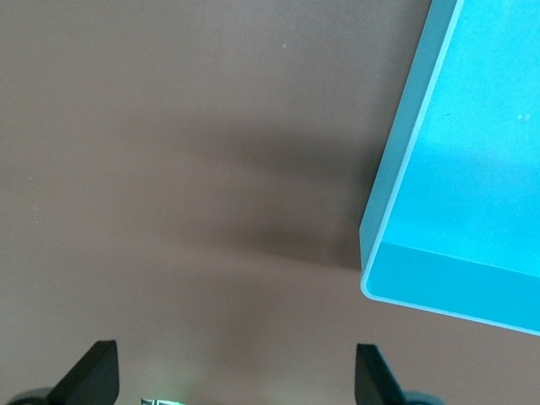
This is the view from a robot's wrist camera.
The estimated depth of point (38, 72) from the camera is 388 mm.
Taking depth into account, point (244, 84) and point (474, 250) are 287 mm apart.
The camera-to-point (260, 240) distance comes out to 431 mm.
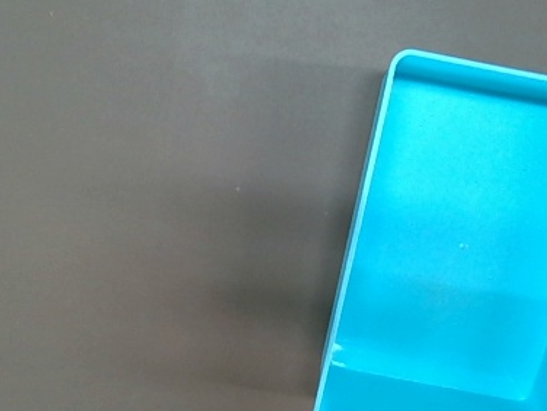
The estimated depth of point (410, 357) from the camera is 572 mm.
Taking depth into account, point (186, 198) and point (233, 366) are 183 mm apart.
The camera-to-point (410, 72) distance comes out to 505 mm.
